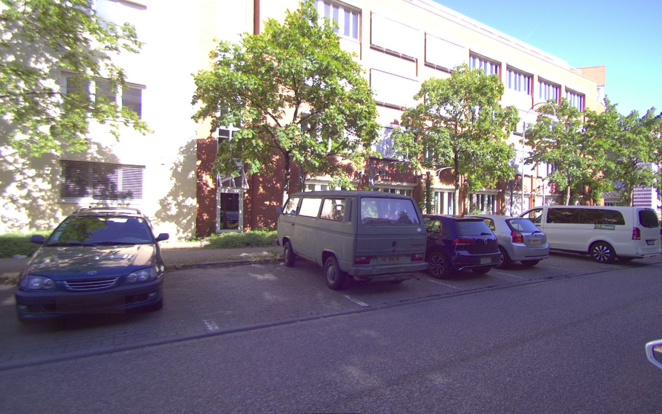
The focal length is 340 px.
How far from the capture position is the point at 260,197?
1749 centimetres

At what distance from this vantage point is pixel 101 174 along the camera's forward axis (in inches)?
558

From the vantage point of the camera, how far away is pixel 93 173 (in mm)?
16560

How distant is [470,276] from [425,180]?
15.0 metres

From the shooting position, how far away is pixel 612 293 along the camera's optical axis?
662 centimetres

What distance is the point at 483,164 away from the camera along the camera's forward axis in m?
18.4

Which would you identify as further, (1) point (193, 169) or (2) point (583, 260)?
(1) point (193, 169)

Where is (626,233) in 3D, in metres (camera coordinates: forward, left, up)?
(10.78, -9.31, -0.73)

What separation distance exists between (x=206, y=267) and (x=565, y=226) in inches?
479

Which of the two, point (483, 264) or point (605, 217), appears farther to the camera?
point (605, 217)

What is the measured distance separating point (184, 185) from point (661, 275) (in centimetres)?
1699

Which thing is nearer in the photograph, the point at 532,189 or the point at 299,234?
the point at 299,234

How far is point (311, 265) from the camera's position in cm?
875

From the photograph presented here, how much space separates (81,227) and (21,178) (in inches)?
387

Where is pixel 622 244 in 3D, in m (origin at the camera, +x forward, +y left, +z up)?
(10.85, -9.24, -1.08)

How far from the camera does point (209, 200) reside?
17.0 meters

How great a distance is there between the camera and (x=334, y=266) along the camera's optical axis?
6.28 metres

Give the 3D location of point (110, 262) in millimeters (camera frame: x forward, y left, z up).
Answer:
(4572, 3000, -681)

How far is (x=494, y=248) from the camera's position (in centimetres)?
815

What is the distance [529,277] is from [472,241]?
5.76ft

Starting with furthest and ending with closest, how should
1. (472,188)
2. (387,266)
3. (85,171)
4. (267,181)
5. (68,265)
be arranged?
(472,188) → (267,181) → (85,171) → (387,266) → (68,265)

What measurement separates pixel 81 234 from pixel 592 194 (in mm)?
41038

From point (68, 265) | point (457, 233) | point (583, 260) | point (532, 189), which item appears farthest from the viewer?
point (532, 189)
